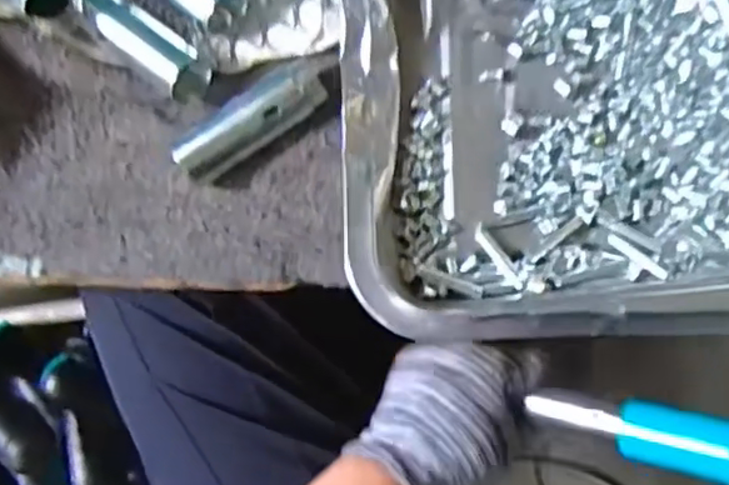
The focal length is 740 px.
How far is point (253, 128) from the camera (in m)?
0.309
